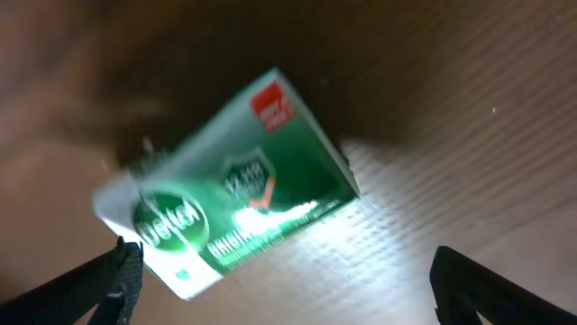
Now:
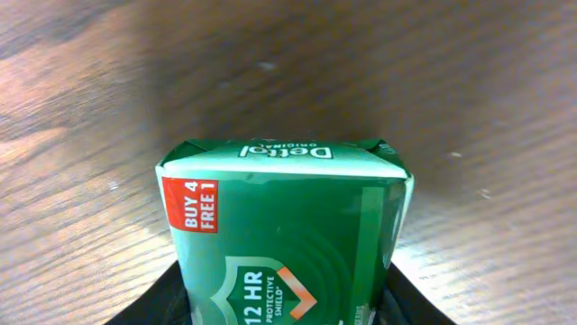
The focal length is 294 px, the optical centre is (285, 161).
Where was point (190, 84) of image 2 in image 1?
[134, 82]
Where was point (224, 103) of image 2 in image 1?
[159, 89]
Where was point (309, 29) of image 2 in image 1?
[196, 25]
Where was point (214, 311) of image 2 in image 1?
moved
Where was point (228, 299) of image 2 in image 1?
moved
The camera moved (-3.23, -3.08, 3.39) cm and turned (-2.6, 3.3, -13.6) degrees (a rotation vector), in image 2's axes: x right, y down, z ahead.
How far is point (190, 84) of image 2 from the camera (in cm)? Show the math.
Match in image 1: (134, 82)
Lens distortion: small
Corrected for the turn = (134, 82) rotated by (2.6, -3.3, 13.6) degrees = (135, 28)
Disparity in y = 28 - 84 = -56 px
Pixels from centre = 28 - 161 = -133 px
Depth = (focal length · move down - pixels from centre · move ahead) / disparity = (294 · (-3.08) - (-133) · 3.39) / (-56) = (-905.52 - (-450.87)) / (-56) = -454.65 / (-56) = 8.1 cm
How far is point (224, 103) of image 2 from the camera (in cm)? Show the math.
Match in image 1: (159, 89)
Lens distortion: small
Corrected for the turn = (159, 89) rotated by (2.6, -3.3, 13.6) degrees = (160, 42)
Disparity in x = 160 - 224 = -64 px
Pixels from centre = 160 - 285 = -125 px
Depth = (focal length · move right - pixels from centre · move ahead) / disparity = (294 · (-3.23) - (-125) · 3.39) / (-64) = (-949.62 - (-423.75)) / (-64) = -525.87 / (-64) = 8.2 cm
